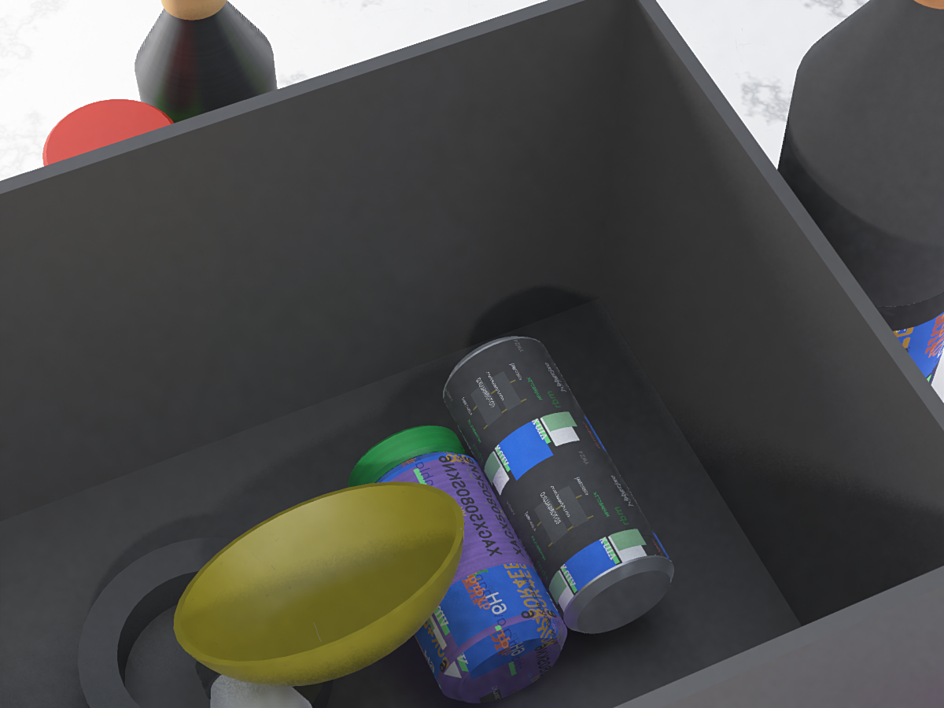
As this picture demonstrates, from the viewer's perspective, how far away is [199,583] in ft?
2.73

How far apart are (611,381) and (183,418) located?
0.21 m

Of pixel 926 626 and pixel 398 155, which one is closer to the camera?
pixel 926 626

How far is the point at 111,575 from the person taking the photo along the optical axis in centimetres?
90.9

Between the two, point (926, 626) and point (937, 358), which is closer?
point (926, 626)

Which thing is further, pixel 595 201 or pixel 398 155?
pixel 595 201

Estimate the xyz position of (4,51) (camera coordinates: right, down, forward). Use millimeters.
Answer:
(-259, -168, 1101)

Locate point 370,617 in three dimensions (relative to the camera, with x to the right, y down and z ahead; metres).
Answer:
(-0.042, 0.108, 0.815)

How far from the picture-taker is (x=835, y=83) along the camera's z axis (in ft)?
2.46

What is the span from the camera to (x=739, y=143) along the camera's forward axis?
77.4cm

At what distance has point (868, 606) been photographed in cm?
65.8

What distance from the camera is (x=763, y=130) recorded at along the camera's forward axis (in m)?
1.07

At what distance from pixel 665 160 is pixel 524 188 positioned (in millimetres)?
77

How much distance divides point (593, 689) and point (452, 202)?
0.737 ft

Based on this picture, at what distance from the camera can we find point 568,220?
36.85 inches

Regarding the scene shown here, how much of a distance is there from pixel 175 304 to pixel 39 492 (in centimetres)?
12.9

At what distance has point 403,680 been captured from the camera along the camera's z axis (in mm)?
879
